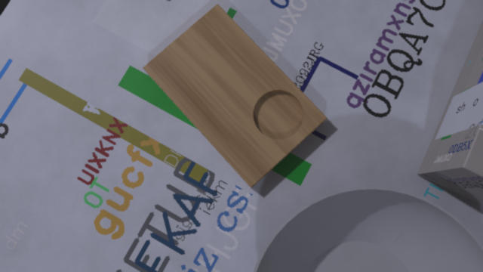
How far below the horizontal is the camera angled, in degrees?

81°

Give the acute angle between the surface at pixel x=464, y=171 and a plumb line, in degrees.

1°

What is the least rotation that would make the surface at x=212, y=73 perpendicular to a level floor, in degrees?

90°

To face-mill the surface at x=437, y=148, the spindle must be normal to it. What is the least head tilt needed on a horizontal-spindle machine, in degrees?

0°

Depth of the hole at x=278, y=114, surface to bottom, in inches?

0.2 inches

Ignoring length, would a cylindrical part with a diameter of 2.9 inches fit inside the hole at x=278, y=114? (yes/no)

No

